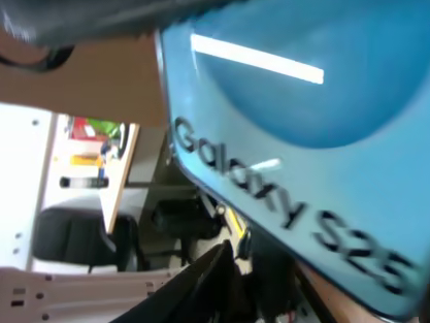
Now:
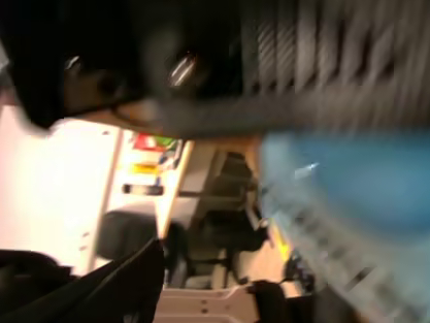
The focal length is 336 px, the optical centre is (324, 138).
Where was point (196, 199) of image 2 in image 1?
[145, 190]
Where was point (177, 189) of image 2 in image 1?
[124, 180]
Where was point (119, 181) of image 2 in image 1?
[55, 175]
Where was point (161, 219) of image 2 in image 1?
[107, 213]
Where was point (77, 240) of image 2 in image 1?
[11, 243]
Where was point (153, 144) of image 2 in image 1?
[93, 133]
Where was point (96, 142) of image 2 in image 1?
[26, 132]
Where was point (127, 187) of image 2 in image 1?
[65, 181]
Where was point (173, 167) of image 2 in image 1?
[118, 157]
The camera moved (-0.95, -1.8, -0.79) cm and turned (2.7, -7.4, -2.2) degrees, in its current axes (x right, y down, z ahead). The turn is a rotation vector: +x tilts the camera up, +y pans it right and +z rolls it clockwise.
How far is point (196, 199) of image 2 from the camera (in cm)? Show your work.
Same point in image 1: (145, 190)
Lens distortion: small
Without the rotation = (145, 190) rotated by (-2.7, 7.4, 2.2) degrees = (194, 197)
Shift in x = 194 - 196 = -2 px, too small to triangulate
Estimated depth ~ 252.2 cm
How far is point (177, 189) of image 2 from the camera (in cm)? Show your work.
Same point in image 1: (124, 180)
Lens distortion: small
Without the rotation = (124, 180) rotated by (-2.7, 7.4, 2.2) degrees = (176, 186)
Shift in y = 186 - 189 = -3 px, too small to triangulate
Estimated depth ~ 207.3 cm
